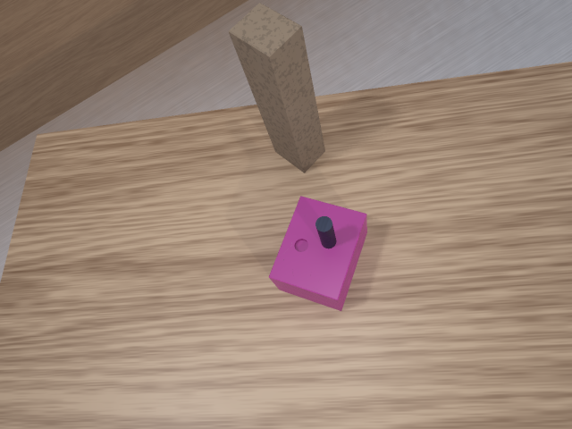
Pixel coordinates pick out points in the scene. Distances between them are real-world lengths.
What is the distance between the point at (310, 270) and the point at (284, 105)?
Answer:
4 inches.
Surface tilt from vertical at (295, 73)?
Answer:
0 deg.
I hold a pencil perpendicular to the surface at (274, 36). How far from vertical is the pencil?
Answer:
0 deg.
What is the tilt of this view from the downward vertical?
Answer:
25 deg.
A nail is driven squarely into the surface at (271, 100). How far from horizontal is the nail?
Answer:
0 deg.
